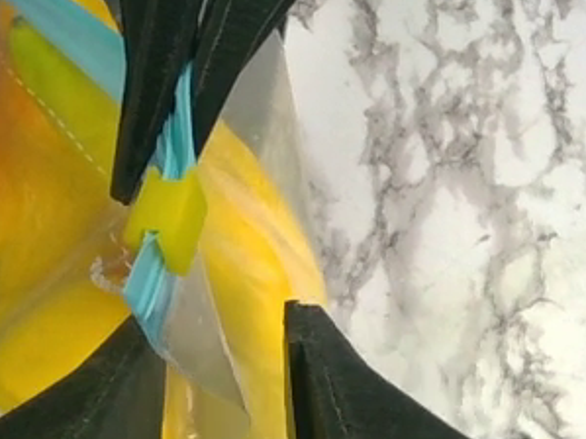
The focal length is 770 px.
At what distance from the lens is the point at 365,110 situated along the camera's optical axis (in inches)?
22.88

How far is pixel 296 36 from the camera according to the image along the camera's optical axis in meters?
0.599

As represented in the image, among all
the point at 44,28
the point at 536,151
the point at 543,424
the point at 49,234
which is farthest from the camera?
the point at 536,151

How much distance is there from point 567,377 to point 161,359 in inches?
17.72

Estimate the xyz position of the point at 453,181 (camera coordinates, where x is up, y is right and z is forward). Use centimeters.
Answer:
(2.8, 11.8, 56.9)

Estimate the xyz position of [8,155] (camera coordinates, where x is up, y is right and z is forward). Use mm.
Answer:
(18, -83, 220)

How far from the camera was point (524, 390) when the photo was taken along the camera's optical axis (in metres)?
0.510

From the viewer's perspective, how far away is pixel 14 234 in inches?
8.62

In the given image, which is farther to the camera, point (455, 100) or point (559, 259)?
point (455, 100)

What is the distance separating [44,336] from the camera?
0.205 metres

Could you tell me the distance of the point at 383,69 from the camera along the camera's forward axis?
0.601 m

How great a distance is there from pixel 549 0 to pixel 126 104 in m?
0.606

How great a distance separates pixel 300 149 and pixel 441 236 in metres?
0.117

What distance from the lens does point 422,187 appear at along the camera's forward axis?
0.562 meters

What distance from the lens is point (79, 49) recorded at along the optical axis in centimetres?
17.2

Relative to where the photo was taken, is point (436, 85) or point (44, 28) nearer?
point (44, 28)

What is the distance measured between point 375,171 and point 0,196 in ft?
1.211

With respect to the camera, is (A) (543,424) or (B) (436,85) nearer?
(A) (543,424)

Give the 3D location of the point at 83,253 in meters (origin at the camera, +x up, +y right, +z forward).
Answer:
(-0.009, -0.057, 0.207)

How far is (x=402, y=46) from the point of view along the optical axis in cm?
61.5

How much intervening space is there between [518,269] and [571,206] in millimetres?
73

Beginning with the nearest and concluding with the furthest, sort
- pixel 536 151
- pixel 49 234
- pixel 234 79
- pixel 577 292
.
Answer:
pixel 234 79
pixel 49 234
pixel 577 292
pixel 536 151

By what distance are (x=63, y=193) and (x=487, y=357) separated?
37.3 cm
